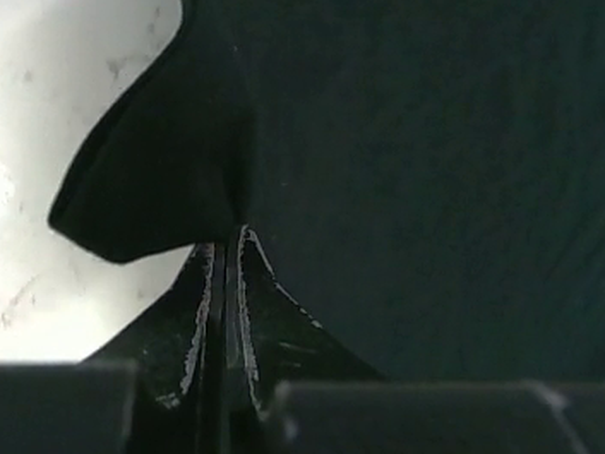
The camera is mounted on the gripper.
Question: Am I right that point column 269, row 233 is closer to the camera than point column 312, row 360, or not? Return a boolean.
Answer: False

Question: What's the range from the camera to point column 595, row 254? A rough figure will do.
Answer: About 45 centimeters.

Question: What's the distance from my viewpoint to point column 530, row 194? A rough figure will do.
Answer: About 39 centimeters.

